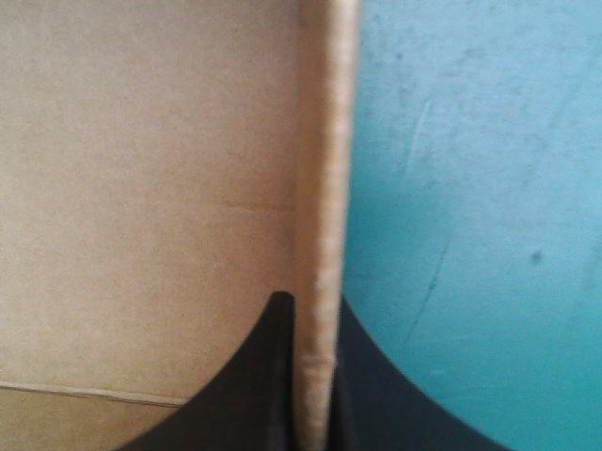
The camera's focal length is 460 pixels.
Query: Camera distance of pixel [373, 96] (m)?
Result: That's 0.159 m.
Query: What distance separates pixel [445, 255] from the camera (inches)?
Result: The depth is 6.7 in.
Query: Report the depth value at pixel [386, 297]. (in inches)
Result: It's 6.9 in away.
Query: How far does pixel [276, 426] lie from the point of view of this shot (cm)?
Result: Somewhere near 6.5 cm.
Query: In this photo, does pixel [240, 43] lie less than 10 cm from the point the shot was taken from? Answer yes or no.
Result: no
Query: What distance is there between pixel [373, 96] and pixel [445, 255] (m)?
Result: The distance is about 0.063 m.
